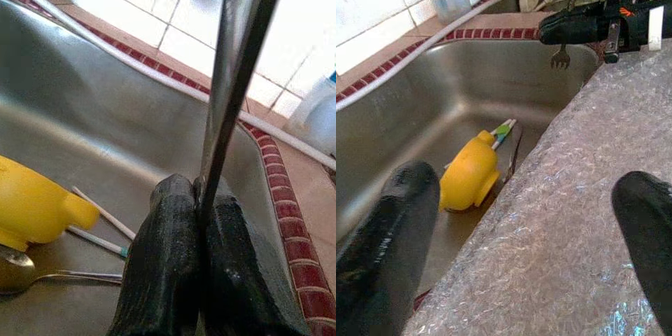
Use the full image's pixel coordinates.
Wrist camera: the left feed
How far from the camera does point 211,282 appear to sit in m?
0.060

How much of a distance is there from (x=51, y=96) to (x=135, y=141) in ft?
0.405

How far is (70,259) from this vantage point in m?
0.266

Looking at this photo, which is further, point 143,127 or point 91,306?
point 143,127

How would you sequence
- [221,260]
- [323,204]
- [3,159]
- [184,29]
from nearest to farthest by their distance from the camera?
[221,260] < [3,159] < [323,204] < [184,29]

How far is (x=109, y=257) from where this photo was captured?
28.4 centimetres

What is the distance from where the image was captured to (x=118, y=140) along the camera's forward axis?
1.269 ft

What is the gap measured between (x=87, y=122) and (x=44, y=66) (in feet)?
0.282

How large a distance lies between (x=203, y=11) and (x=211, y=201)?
0.374 m

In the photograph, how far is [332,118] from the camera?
313mm

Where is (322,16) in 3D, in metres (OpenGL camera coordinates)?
(0.196, 0.191, -0.356)

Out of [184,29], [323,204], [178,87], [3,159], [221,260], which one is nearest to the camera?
[221,260]

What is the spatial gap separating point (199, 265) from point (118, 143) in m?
0.340

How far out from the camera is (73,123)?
15.01 inches

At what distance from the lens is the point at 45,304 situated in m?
0.232

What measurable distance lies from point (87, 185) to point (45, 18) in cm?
19.9

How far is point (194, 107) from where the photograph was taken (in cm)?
34.2

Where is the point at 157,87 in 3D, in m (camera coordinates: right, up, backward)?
(-0.012, 0.096, -0.340)

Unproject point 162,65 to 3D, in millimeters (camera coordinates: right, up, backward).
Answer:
(-6, 128, -352)

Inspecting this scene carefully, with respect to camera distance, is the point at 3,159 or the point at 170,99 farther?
the point at 170,99

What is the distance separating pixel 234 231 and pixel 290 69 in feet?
1.293

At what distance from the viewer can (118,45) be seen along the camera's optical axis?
0.337 meters

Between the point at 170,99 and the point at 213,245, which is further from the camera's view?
the point at 170,99
